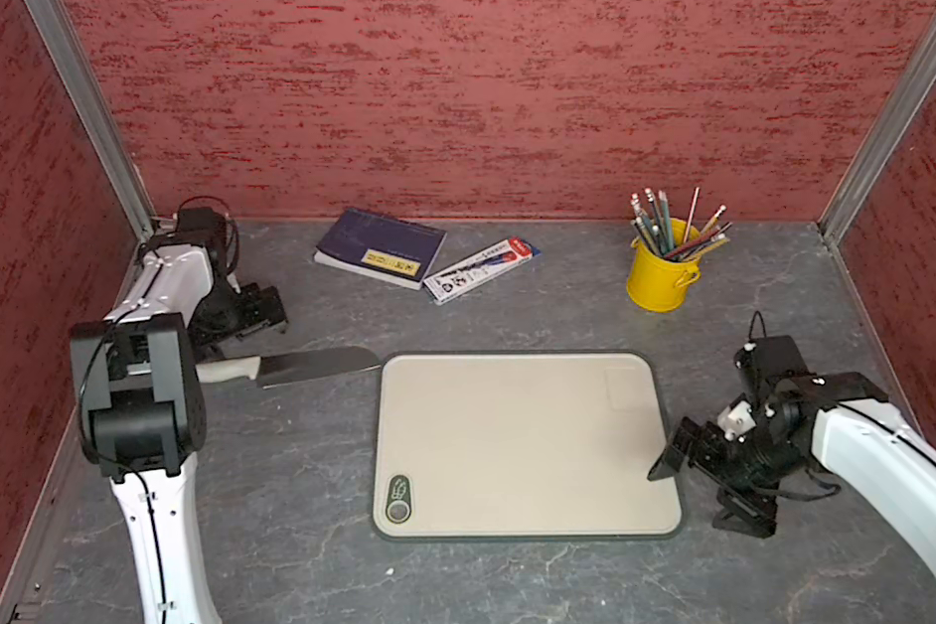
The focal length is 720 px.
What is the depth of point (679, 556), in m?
0.883
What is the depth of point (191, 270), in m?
0.760
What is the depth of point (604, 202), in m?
1.238
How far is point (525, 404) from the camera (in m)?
1.010
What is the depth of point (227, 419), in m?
0.992
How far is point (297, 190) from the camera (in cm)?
122.0
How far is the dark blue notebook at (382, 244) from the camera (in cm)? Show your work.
Edges: (331, 226), (434, 263)
True size ≈ 18.9 cm
Size in pixels = √((434 - 331)² + (263 - 226)²) = 109 px
Depth = focal length · true size / size in pixels = 720 · 18.9 / 109 = 124.8 cm
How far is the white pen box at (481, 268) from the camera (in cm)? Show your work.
Edges: (431, 293), (531, 243)
True size ≈ 18.9 cm
Size in pixels = √((531 - 431)² + (293 - 243)²) = 112 px
Depth = focal length · true size / size in pixels = 720 · 18.9 / 112 = 121.5 cm
